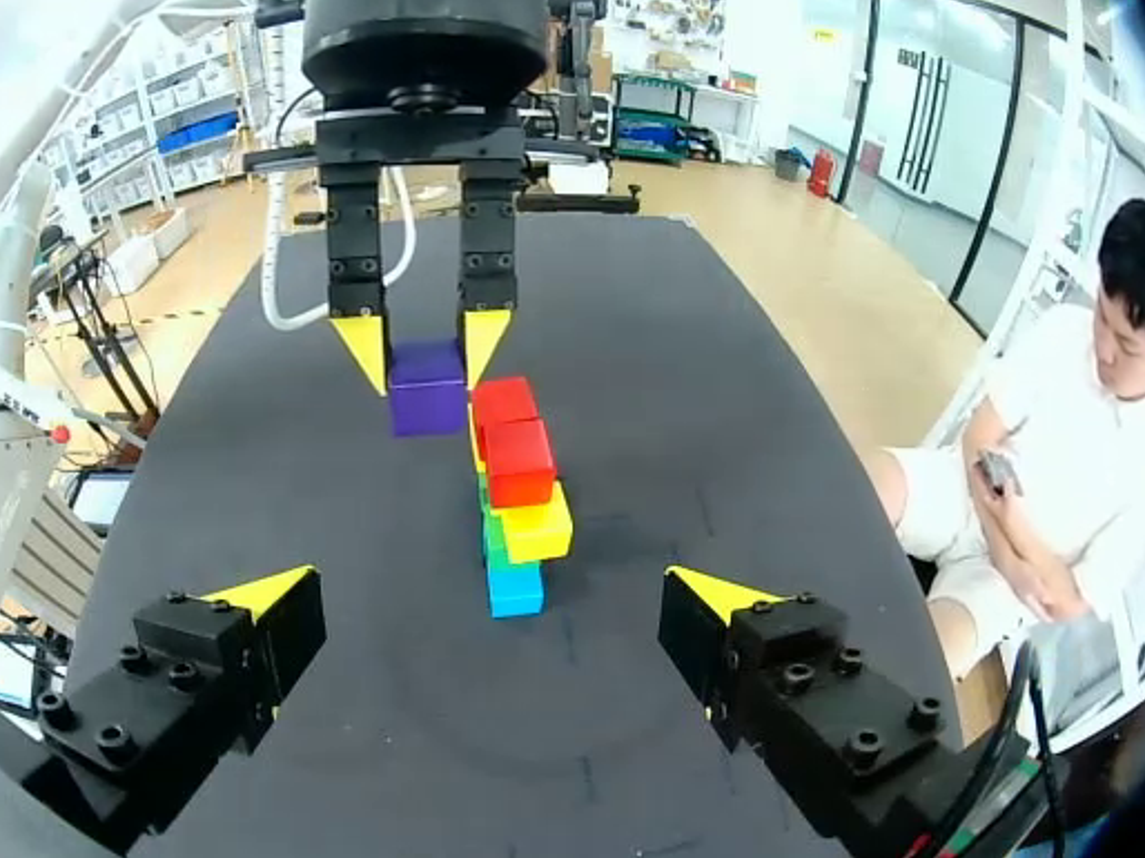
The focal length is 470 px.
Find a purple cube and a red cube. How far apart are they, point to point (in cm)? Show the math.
Purple cube: at (428, 393), depth ~ 18.7 cm
Red cube: at (522, 460), depth ~ 21.4 cm
Difference across the image ~ 4.8 cm
Depth difference = 21.4 - 18.7 = 2.7 cm
Total distance = sqrt(difference across the image**2 + depth difference**2) = sqrt(4.8**2 + 2.7**2) = 5.5 cm
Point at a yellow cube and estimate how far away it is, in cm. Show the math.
Position in the image: (535, 531)
Opposite edges: (504, 535), (568, 516)
Span in the image = sqrt((568 - 504)**2 + (535 - 516)**2) = 67 px
Actual span ~ 3.2 cm
Distance from the camera = focal length * actual span / span in the image = 470 * 3.2 / 67 = 22.4 cm
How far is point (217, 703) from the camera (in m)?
0.053
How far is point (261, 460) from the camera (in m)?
0.358
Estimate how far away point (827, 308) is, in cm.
197.4
